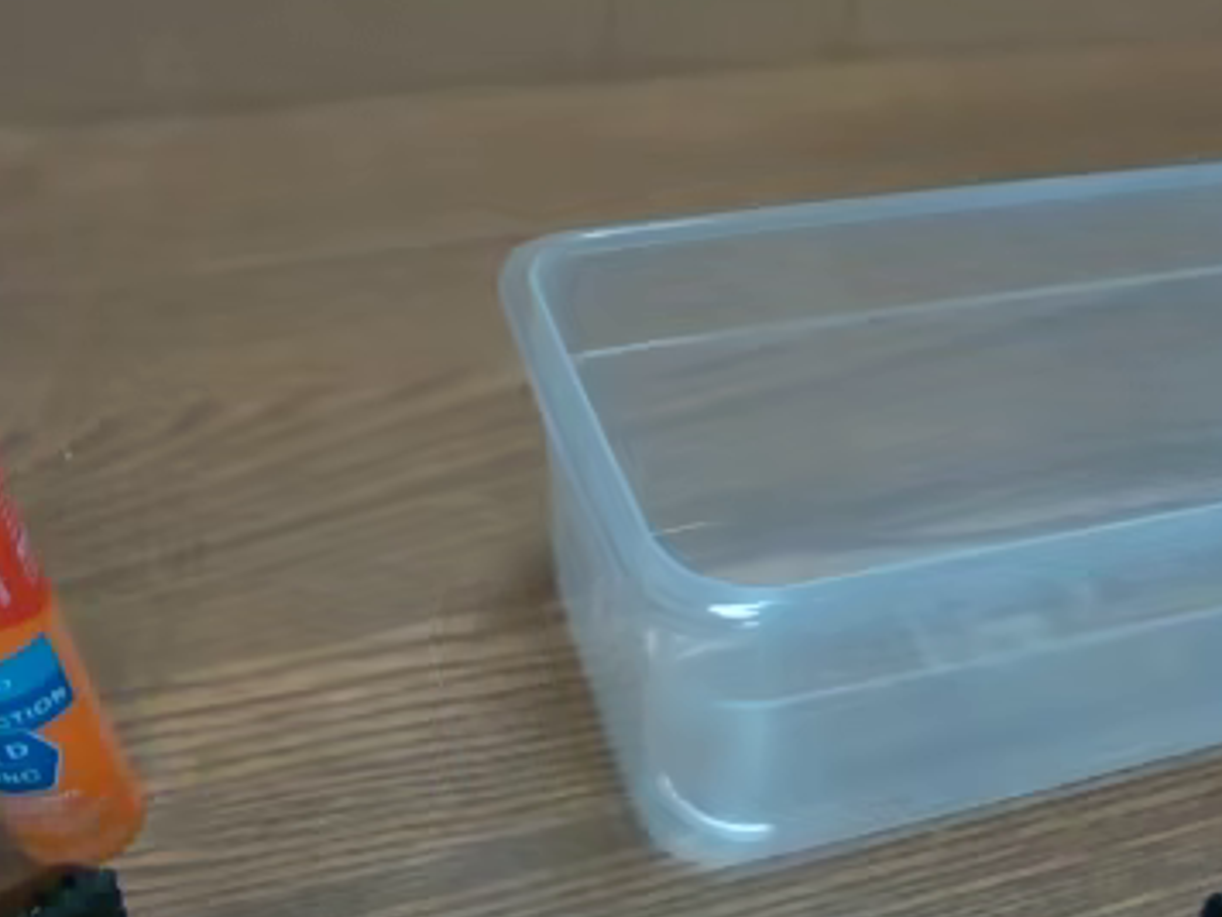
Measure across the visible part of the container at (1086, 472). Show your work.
True size ≈ 15.7 cm
Opposite edges: (1101, 177), (1209, 744)
Size in the image = √((1209 − 1101)² + (744 − 177)²) = 577 px
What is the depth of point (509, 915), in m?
0.25
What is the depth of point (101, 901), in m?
0.09
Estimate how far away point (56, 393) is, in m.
0.38
